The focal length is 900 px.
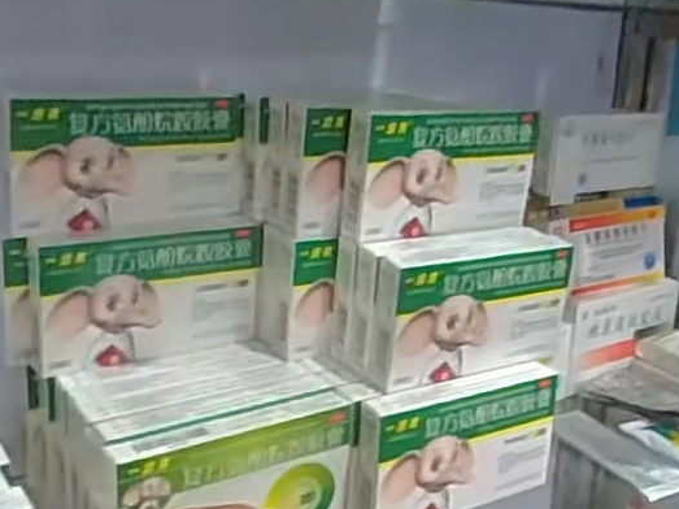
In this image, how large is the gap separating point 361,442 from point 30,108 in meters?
0.248

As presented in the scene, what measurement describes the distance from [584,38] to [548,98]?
0.058 m

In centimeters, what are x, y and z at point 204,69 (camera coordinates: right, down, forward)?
(-8.1, -11.3, 55.3)

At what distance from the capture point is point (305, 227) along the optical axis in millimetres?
520

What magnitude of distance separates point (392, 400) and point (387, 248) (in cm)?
8.4

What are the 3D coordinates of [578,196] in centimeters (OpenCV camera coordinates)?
(19.2, -4.6, 70.7)

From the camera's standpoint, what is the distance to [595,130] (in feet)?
2.291

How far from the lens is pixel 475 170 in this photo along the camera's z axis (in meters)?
0.542

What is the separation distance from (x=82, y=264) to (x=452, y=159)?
0.712 ft

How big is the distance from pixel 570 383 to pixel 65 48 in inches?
16.86

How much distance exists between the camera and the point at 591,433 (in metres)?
0.626

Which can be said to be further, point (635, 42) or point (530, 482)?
point (635, 42)

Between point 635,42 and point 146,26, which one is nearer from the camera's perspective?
point 146,26

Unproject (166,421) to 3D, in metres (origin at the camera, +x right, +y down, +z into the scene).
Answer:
(-0.086, 0.084, 0.463)

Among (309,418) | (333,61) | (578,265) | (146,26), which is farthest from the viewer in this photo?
(578,265)

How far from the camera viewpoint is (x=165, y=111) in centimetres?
52.1

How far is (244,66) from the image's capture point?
56.2 cm

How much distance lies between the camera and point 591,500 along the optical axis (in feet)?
2.838

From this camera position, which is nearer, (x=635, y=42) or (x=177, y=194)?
(x=177, y=194)

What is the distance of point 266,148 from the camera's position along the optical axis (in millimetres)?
541

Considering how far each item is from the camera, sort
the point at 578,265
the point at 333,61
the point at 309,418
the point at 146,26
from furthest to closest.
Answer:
the point at 578,265, the point at 333,61, the point at 146,26, the point at 309,418

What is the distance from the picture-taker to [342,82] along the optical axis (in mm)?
603

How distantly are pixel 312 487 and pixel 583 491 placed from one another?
1.518ft
